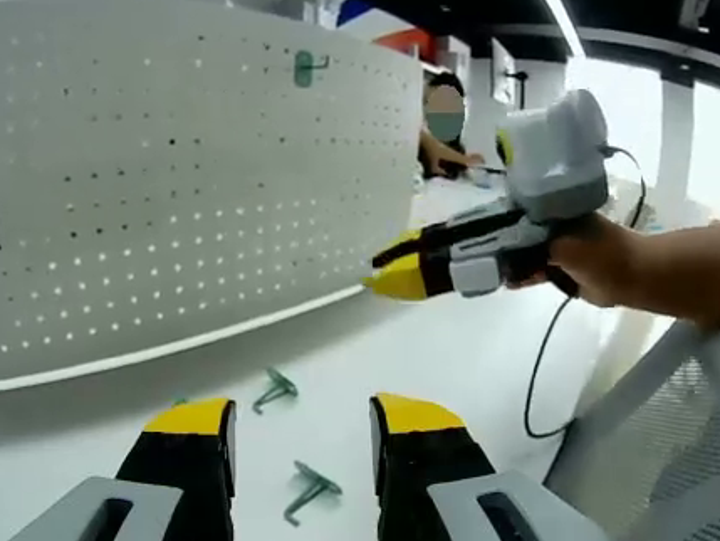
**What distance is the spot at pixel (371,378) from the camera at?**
Depth: 37.5 cm.

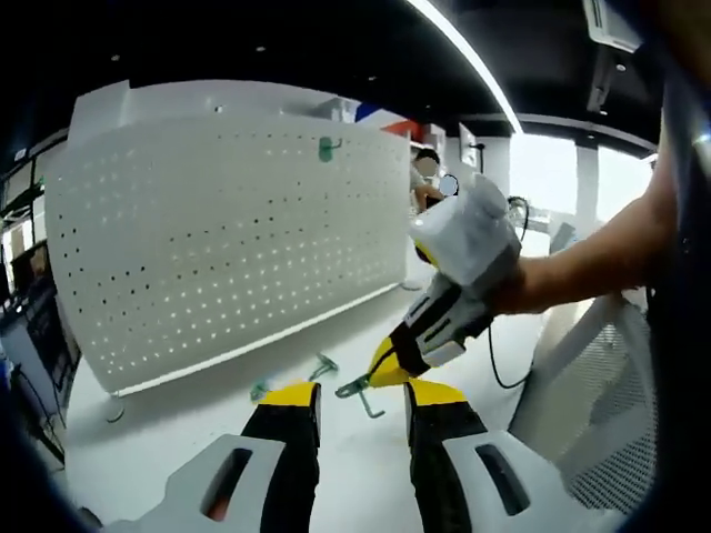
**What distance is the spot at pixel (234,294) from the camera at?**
Depth: 32.0 cm.

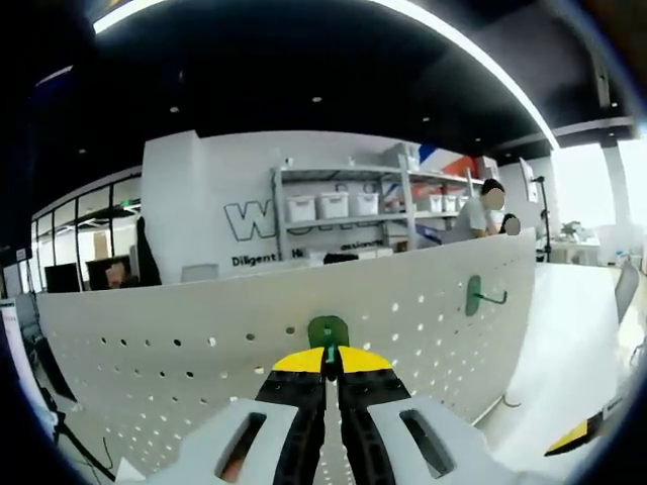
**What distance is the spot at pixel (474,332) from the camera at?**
Depth: 18.6 cm.

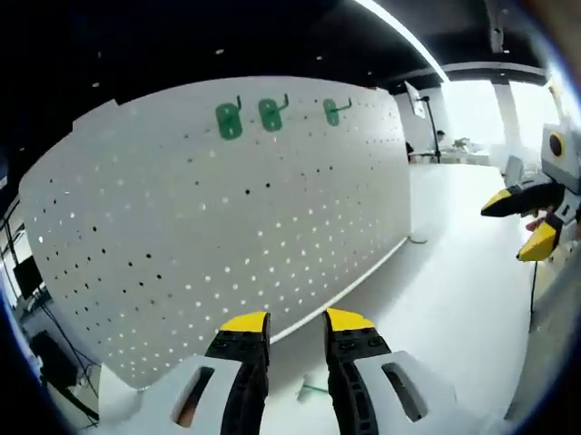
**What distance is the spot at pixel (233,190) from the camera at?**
Depth: 20.0 cm.

